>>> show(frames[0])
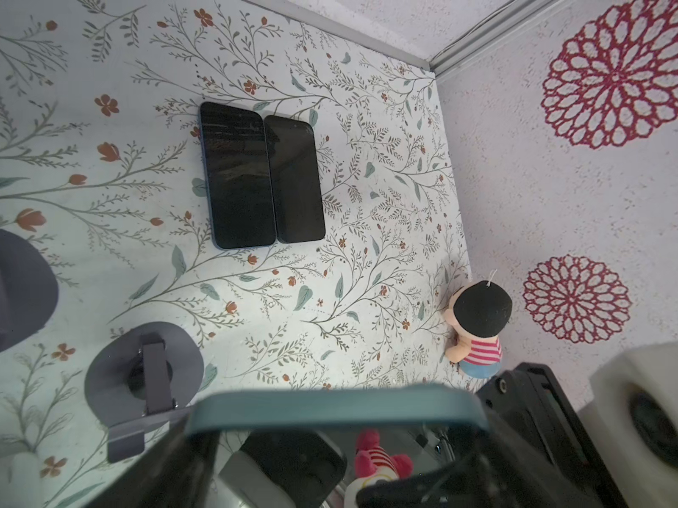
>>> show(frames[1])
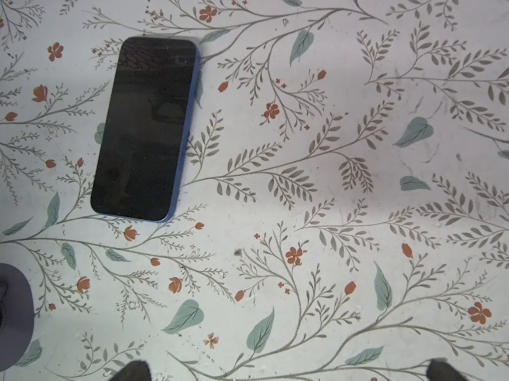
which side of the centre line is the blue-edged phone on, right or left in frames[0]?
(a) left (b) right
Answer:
(a) left
